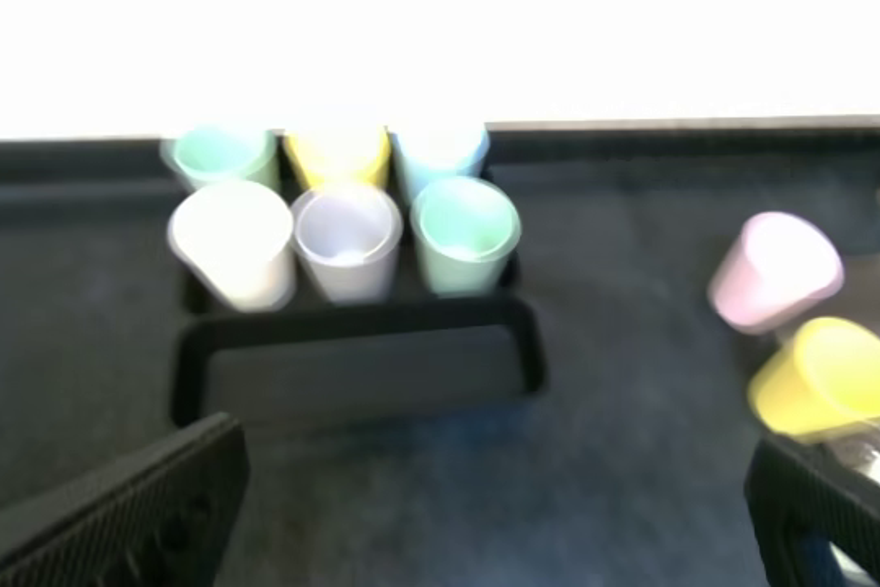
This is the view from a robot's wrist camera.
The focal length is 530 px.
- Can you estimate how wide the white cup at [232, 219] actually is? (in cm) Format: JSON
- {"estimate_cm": 8}
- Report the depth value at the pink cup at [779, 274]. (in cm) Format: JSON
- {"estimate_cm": 42}
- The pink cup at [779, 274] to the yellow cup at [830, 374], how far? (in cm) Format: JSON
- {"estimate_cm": 8}
